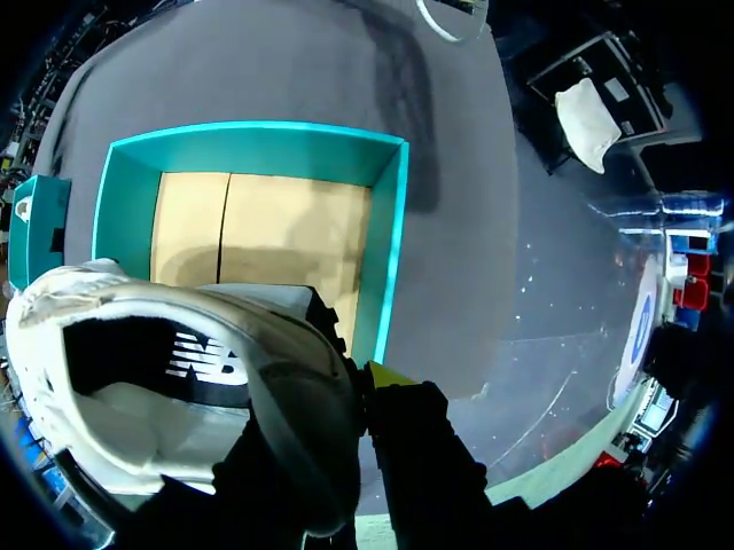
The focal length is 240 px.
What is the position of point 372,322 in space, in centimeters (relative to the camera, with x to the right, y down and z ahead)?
(1.4, 5.1, 25.3)

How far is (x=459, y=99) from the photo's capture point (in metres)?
0.342

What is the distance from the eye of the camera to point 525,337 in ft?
4.462

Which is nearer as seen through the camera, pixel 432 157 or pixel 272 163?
pixel 272 163

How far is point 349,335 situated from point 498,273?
28.3 centimetres

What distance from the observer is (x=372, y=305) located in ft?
0.859

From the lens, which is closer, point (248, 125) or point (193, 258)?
point (248, 125)

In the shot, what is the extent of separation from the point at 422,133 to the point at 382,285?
0.919 ft

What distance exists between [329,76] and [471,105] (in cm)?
27.0

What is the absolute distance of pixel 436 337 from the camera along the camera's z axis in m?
0.382

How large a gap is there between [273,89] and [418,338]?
0.483 metres

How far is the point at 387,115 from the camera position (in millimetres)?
331

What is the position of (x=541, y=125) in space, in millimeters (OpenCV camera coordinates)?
(1419, -1157, 1205)

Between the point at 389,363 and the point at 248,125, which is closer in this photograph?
the point at 248,125

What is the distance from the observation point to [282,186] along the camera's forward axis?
1.059 feet

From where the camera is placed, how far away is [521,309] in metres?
1.325

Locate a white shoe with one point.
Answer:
[149,389]

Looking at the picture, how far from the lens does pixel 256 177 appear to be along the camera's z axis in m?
0.316
